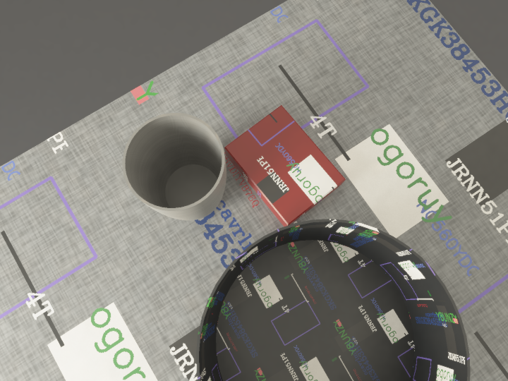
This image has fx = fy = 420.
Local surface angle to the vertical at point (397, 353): 90 degrees
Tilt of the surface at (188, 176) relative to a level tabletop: 0 degrees
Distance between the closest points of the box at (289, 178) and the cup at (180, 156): 0.010 m
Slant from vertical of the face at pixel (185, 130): 2 degrees
